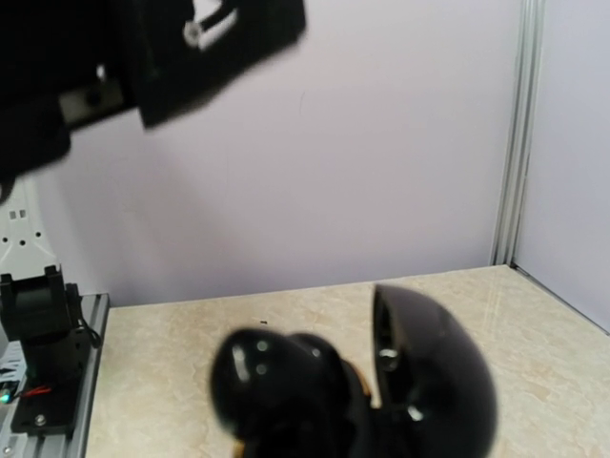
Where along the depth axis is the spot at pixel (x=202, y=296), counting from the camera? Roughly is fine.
I'd say 80 centimeters.
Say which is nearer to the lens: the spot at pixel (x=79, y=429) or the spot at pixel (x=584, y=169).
It looks like the spot at pixel (x=79, y=429) is nearer.
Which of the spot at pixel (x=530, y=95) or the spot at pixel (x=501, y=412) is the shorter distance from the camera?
Should be the spot at pixel (x=501, y=412).
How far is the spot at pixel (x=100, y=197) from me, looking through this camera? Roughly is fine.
I'd say 70 centimeters.
